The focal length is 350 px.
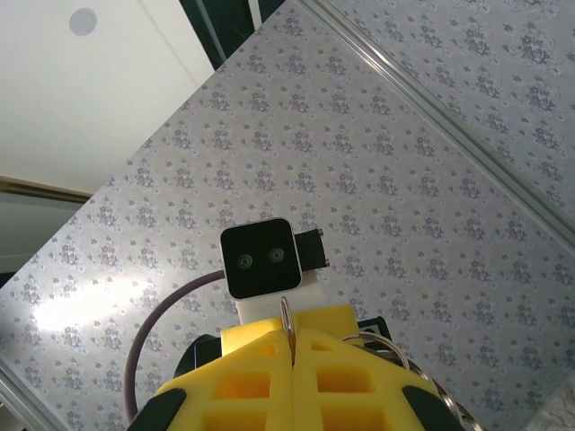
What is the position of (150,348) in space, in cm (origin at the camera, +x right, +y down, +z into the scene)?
(-29.0, 27.9, 73.1)

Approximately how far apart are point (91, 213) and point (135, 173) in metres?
0.128

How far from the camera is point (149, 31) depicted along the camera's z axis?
206.2 centimetres

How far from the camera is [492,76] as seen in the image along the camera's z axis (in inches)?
22.39

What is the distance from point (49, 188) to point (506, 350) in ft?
8.910

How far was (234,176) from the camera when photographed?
756mm

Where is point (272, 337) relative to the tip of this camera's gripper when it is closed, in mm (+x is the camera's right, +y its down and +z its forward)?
(-5, -5, -7)

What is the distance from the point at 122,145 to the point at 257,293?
272.3 centimetres

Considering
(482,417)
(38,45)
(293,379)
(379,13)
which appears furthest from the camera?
(38,45)

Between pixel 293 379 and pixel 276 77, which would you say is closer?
pixel 293 379

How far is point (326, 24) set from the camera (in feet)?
2.537

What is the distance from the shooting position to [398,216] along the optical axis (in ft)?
2.432

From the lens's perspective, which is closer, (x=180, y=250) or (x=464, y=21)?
(x=464, y=21)

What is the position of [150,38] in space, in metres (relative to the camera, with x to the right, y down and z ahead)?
(-0.834, -1.073, 2.098)

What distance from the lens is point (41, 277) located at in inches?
29.49

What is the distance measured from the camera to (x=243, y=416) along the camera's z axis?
59 mm

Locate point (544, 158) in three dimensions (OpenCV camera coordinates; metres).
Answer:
(0.462, -0.104, 0.626)

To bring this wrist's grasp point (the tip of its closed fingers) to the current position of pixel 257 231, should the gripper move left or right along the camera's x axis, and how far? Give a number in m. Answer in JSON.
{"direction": "left", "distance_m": 0.019}

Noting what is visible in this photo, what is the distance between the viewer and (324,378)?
0.233ft

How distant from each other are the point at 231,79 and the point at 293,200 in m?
0.302

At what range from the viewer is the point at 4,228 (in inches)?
92.05

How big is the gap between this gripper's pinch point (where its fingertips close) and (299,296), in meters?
0.103

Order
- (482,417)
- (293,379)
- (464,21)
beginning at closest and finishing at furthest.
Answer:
(293,379), (464,21), (482,417)

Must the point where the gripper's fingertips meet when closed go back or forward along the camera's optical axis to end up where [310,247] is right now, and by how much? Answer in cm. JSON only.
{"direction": "forward", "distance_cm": 10.9}

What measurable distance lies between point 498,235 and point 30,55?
2.091m

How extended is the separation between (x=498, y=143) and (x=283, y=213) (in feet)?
1.482
